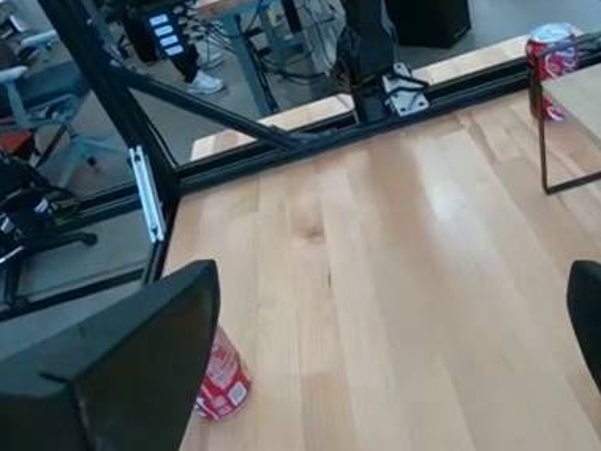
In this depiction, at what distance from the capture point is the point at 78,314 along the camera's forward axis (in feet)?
7.03

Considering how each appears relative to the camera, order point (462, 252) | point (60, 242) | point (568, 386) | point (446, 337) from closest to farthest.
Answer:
point (568, 386)
point (446, 337)
point (462, 252)
point (60, 242)

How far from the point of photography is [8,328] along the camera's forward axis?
2224 mm

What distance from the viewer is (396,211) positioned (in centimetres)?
66.2

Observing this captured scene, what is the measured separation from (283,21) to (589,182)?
10.424ft

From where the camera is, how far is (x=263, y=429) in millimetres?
491

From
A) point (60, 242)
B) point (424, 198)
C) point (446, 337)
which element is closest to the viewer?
point (446, 337)

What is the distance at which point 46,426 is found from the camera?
0.06 m

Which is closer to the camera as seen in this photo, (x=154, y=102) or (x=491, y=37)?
(x=154, y=102)

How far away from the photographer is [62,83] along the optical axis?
8.998 feet

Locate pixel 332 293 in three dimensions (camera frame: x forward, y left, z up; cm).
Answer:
(59.3, -3.9, -7.7)

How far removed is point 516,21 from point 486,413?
296.2 centimetres

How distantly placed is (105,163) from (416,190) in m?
2.67

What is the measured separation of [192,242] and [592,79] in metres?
0.55

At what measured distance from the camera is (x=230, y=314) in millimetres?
623

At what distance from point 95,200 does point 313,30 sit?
263.4 centimetres

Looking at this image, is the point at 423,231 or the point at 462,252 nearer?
the point at 462,252

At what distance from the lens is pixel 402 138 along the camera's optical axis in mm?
791

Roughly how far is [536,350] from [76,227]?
0.75 meters

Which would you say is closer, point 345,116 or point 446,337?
point 446,337

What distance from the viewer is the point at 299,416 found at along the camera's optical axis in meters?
0.49

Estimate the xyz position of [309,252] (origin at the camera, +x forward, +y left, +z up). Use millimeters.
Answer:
(660, -13, -34)

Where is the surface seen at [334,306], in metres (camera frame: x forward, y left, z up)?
(0.577, -0.039, -0.089)
